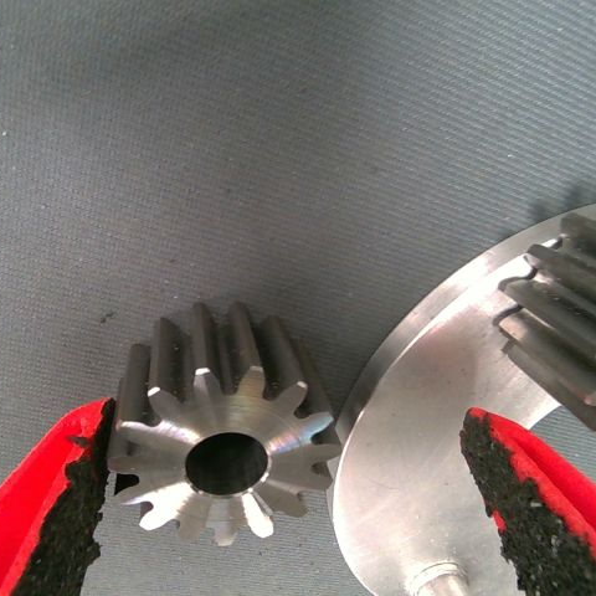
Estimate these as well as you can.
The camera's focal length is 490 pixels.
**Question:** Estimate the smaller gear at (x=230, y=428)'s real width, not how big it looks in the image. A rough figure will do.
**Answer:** 4 centimetres

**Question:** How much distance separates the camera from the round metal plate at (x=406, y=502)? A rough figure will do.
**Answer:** 13 centimetres

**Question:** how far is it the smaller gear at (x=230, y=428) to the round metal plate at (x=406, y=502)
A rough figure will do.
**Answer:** 7 centimetres

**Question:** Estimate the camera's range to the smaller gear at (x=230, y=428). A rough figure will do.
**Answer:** 8 centimetres

